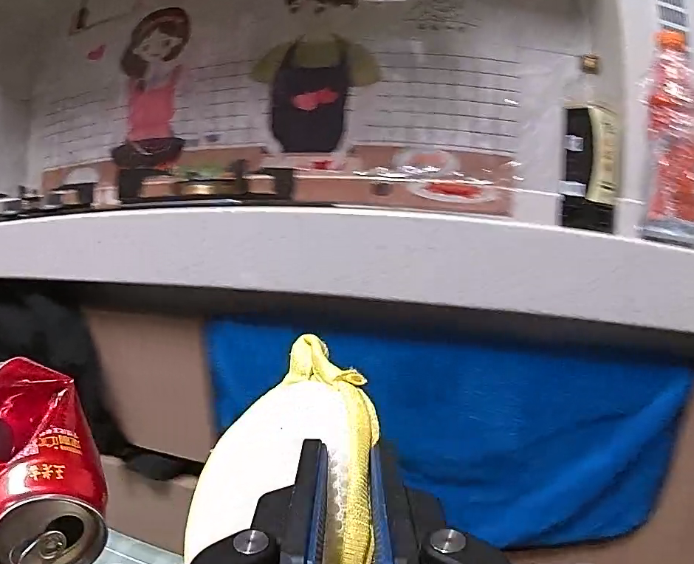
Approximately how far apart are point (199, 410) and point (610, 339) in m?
0.311

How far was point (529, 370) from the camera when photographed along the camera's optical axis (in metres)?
0.275

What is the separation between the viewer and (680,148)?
1.373 feet

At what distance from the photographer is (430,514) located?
0.283 feet

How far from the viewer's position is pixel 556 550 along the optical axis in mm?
298

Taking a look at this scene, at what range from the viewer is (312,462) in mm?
105

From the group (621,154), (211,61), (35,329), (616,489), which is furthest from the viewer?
(211,61)

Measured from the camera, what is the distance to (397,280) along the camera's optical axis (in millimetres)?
268

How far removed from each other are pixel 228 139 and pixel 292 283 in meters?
0.711

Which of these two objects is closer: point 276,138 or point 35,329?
point 35,329

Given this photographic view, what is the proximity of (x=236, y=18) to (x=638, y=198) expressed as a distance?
83.8 centimetres

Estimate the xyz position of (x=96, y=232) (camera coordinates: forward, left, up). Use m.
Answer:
(0.307, 0.189, 0.042)

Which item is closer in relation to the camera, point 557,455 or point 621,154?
point 557,455

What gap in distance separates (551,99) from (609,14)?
21.4 cm

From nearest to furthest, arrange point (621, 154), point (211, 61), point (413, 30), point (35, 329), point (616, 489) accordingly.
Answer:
1. point (616, 489)
2. point (35, 329)
3. point (621, 154)
4. point (413, 30)
5. point (211, 61)

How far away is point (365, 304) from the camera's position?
0.296m

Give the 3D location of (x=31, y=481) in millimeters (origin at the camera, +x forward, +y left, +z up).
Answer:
(119, 111, -66)

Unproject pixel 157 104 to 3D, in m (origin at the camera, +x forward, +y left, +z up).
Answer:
(0.912, 0.423, 0.412)

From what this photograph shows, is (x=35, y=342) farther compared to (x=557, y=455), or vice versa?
(x=35, y=342)

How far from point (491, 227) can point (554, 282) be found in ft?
0.164

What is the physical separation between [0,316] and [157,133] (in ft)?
2.186

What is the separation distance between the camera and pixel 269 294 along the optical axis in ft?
1.019

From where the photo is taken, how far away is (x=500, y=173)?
0.793m
